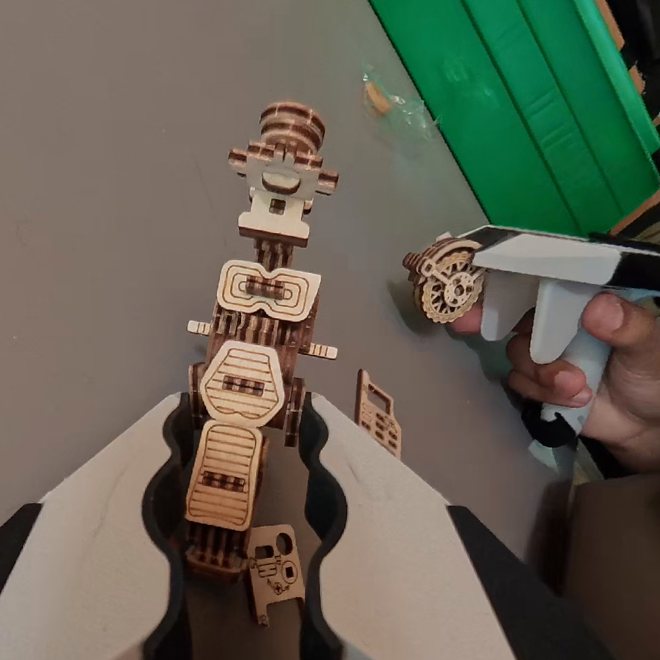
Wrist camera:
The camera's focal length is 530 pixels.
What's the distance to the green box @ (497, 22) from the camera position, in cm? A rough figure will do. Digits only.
43
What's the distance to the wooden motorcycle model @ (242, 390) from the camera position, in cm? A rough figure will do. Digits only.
12
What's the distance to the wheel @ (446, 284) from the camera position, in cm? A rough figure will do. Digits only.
26
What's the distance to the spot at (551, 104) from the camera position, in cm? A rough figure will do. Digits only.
43
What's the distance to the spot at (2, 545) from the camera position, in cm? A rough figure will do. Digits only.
7
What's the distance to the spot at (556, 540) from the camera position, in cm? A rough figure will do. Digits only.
32
